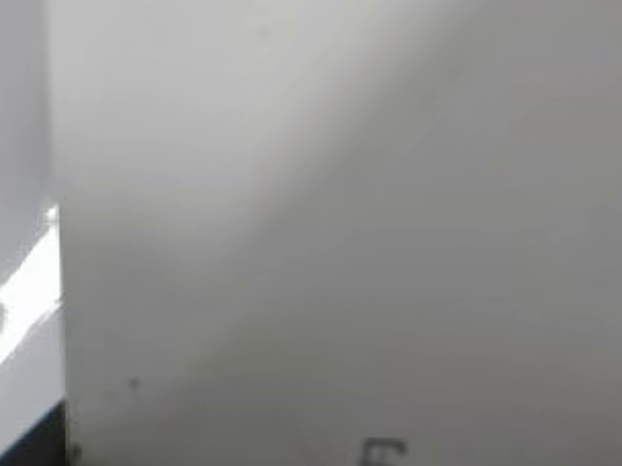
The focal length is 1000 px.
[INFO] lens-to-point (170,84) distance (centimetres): 9.6
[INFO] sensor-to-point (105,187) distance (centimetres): 9.8
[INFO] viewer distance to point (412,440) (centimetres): 10.2
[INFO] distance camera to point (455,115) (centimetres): 9.4
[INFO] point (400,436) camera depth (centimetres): 10.2
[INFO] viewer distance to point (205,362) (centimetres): 10.1
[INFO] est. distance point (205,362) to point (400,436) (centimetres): 2.1
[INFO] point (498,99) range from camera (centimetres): 9.3
